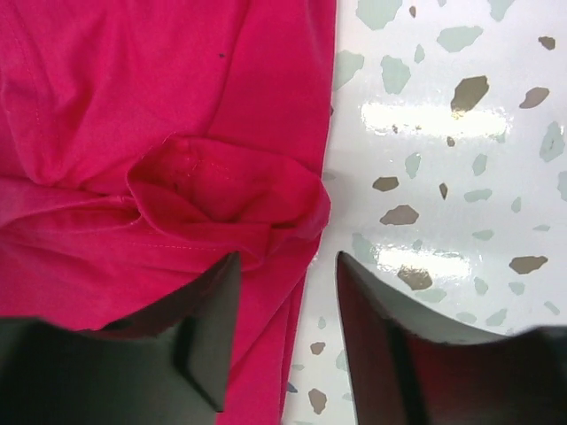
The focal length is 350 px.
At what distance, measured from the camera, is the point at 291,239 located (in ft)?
0.626

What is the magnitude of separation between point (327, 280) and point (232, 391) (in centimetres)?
8.9

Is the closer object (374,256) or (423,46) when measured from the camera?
(423,46)

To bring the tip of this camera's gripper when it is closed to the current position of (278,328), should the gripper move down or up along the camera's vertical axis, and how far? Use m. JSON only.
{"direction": "down", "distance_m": 0.049}

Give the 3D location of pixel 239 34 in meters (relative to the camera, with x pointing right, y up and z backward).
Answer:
(-0.024, 0.087, -0.164)

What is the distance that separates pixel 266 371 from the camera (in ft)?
0.695

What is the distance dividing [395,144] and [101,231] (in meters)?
0.163

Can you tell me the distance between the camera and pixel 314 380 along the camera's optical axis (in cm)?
23.3

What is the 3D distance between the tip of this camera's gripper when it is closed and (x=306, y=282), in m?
0.070

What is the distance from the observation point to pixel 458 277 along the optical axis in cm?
20.3

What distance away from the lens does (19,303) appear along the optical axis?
234 millimetres

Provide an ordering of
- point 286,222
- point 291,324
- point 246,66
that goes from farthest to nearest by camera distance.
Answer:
point 291,324
point 286,222
point 246,66

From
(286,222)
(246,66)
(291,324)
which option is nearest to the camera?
(246,66)

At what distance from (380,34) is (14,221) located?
230 mm

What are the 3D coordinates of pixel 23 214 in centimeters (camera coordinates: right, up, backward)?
(-14.6, 0.2, -18.8)

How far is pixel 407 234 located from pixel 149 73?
6.50 inches

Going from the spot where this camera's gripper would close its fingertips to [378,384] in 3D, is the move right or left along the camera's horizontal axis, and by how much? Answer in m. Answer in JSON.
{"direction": "right", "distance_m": 0.021}

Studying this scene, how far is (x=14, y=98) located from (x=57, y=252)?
0.296 feet

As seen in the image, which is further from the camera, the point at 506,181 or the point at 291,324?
the point at 291,324

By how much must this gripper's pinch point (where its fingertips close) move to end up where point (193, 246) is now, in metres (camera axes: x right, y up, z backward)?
(-0.047, 0.004, -0.024)

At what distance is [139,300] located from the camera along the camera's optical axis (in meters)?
0.213

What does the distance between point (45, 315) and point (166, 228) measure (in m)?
0.143

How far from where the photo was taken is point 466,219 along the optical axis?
19.4cm

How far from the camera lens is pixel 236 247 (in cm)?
16.8

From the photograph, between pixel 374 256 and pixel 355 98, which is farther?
pixel 374 256

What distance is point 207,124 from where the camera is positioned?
175mm

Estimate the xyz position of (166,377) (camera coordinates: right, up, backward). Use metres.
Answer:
(-0.022, -0.028, -0.061)
